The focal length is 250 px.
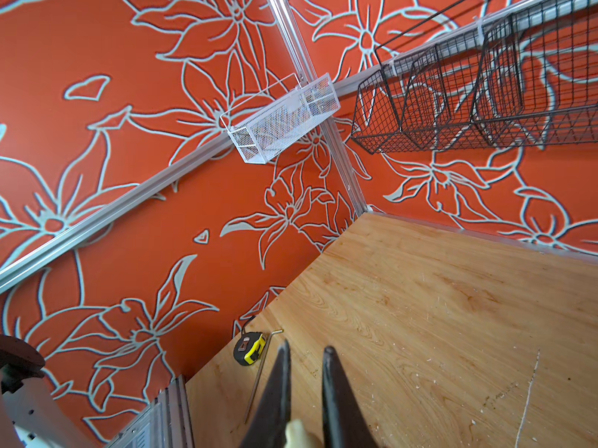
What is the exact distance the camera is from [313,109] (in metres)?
0.60

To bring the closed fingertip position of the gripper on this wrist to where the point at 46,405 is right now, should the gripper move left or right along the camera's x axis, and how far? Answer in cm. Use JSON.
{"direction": "left", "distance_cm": 36.3}

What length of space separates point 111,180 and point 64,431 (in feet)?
1.35

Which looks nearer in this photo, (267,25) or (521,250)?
(521,250)

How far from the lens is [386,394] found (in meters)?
0.42

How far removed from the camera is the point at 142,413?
2.147 ft

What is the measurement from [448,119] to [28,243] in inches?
33.82

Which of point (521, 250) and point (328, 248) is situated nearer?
point (521, 250)

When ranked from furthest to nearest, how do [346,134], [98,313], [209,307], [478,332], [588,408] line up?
[346,134], [209,307], [98,313], [478,332], [588,408]

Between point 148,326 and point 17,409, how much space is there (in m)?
0.29

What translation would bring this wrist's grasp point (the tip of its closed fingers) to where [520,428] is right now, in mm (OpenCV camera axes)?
(279, 195, 220)

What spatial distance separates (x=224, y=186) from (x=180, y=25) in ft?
1.16

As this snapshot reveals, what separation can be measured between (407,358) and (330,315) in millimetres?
198

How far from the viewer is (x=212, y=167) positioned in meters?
0.65

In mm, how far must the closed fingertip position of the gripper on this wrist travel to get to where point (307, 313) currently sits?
574

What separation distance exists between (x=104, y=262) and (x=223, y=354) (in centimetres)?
34.9

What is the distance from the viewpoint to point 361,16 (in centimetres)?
51.3

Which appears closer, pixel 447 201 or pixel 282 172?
pixel 447 201

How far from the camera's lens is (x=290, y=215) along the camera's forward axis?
0.79 m

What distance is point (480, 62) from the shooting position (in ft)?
1.23

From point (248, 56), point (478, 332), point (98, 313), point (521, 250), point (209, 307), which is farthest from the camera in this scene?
point (209, 307)

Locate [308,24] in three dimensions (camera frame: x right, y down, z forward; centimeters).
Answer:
(2.5, -48.4, 63.5)

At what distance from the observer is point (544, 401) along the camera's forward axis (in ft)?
1.05

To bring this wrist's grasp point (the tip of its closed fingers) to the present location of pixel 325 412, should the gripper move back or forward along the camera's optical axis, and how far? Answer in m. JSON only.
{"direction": "back", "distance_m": 0.021}

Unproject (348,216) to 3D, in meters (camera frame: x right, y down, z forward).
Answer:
(0.181, -0.028, 0.913)

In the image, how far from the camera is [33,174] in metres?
0.50

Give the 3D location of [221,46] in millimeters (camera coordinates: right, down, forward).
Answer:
(-190, -413, 616)
